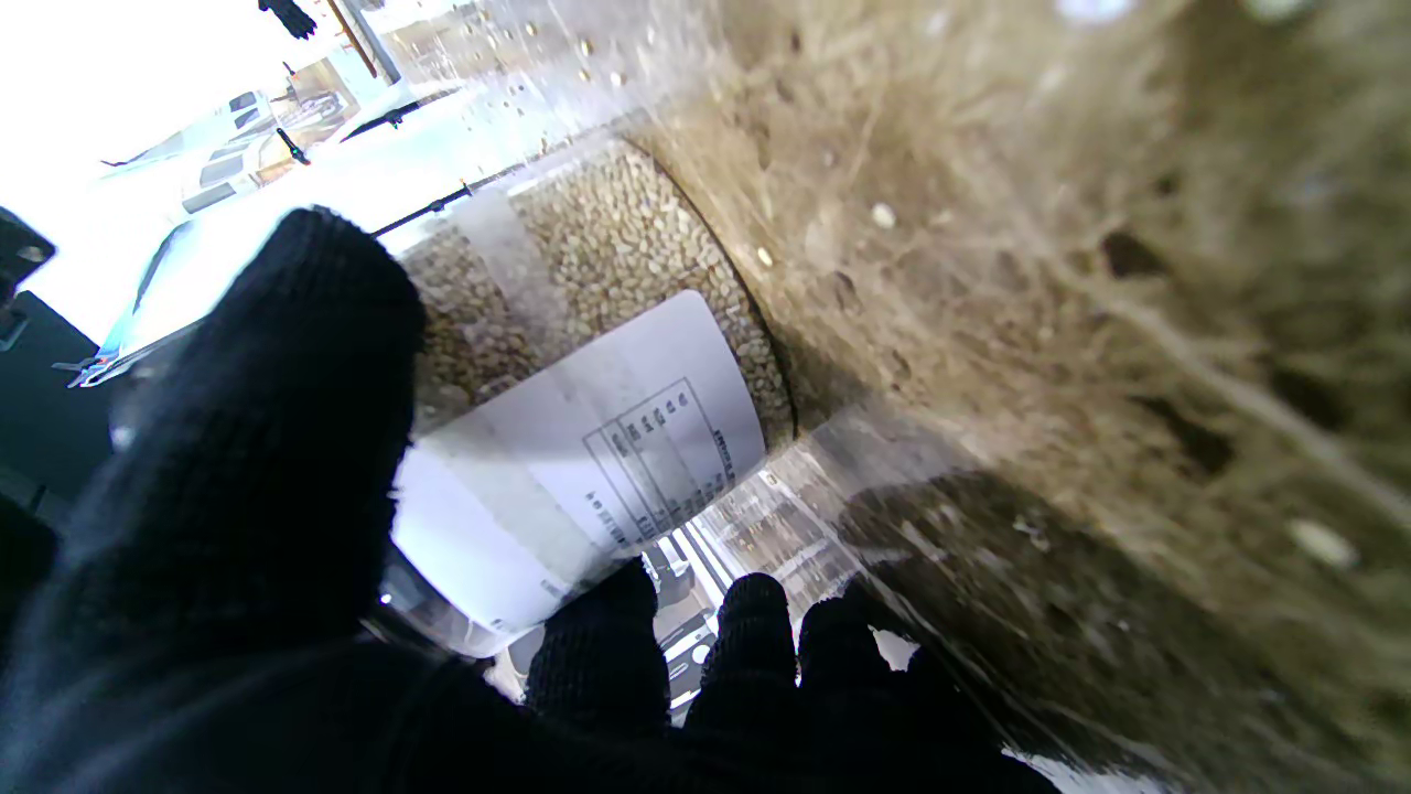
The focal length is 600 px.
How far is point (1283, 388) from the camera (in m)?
0.038
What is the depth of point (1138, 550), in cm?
5.8
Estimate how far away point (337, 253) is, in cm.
7.1
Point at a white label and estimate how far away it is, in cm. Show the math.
Location: (600, 453)
Edge pixels: (417, 566), (743, 380)
Apparent span = sqrt((743 - 417)^2 + (566 - 380)^2) = 375 px
Real span: about 6.1 cm
Depth = focal length * real span / apparent span = 600 * 6.1 / 375 = 9.8 cm
